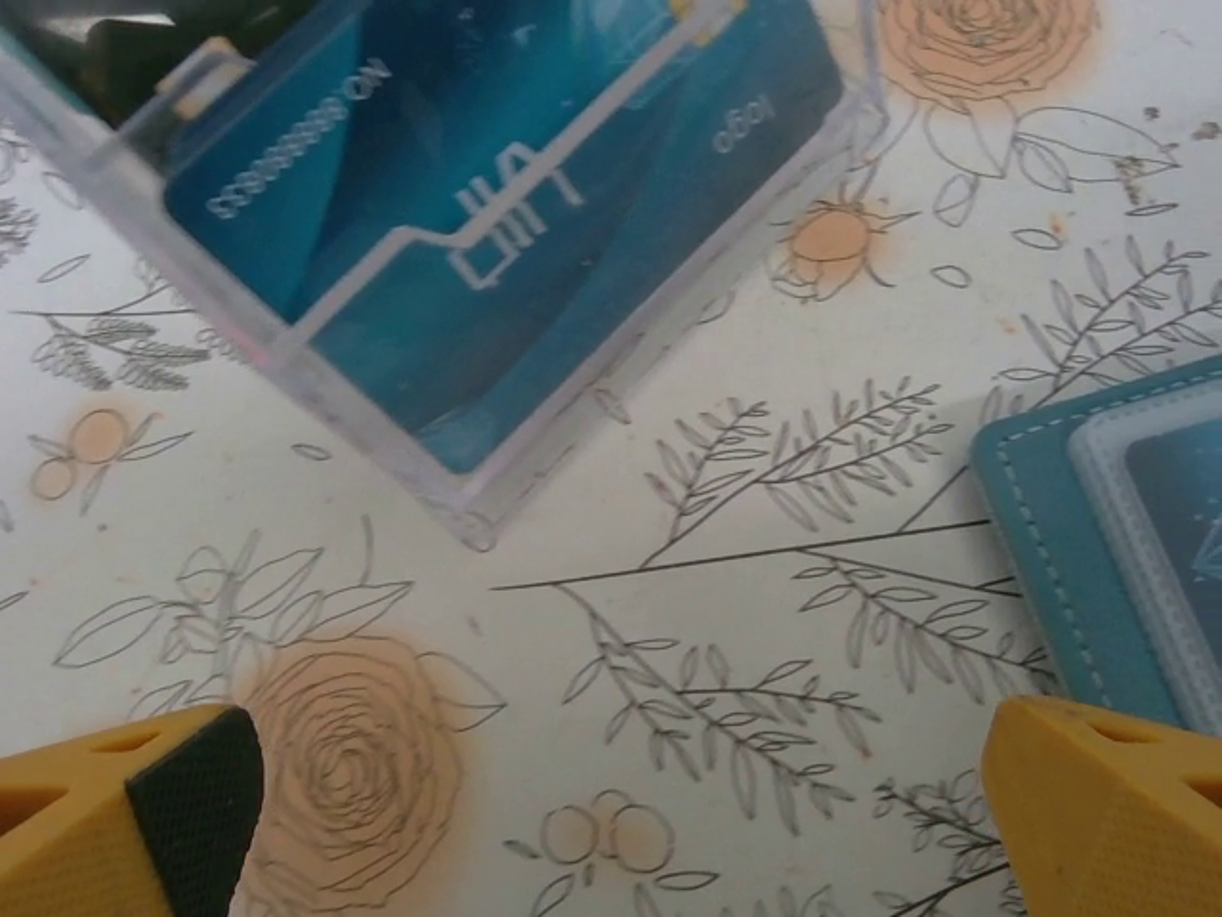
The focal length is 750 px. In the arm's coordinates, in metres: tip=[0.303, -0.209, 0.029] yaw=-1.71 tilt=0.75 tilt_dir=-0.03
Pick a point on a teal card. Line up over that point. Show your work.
Teal card: pixel (516, 191)
Going straight down, the gripper lands at: (633, 730)
Offset right in the image ≈ -0.011 m
Offset up in the image ≈ 0.071 m
Image right, in the arm's axes = (cos(yaw), sin(yaw)) = (cos(-1.71), sin(-1.71)) = (-0.139, -0.990)
Image up, in the arm's axes = (-sin(yaw), cos(yaw)) = (0.990, -0.139)
Move = offset right × image right + offset up × image up = -0.011 × (-0.139, -0.990) + 0.071 × (0.990, -0.139) = (0.072, 0.001) m
Goal = tip + move = (0.303, -0.209) + (0.072, 0.001) = (0.375, -0.208) m
Length of the move = √(0.072² + 0.001²) = 0.072 m
Lined up already (within 0.02 m)? 0.072 ≥ 0.02, so no
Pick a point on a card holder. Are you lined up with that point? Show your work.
Card holder: pixel (1127, 554)
Going straight down, the gripper lands at: (633, 730)
Offset right in the image ≈ 0.071 m
Offset up in the image ≈ 0.023 m
Image right, in the arm's axes = (cos(yaw), sin(yaw)) = (cos(-1.71), sin(-1.71)) = (-0.139, -0.990)
Image up, in the arm's axes = (-sin(yaw), cos(yaw)) = (0.990, -0.139)
Move = offset right × image right + offset up × image up = 0.071 × (-0.139, -0.990) + 0.023 × (0.990, -0.139) = (0.013, -0.073) m
Goal = tip + move = (0.303, -0.209) + (0.013, -0.073) = (0.316, -0.282) m
Length of the move = √(0.013² + (-0.073)²) = 0.074 m
Lined up (within 0.02 m)? 0.074 ≥ 0.02, so no
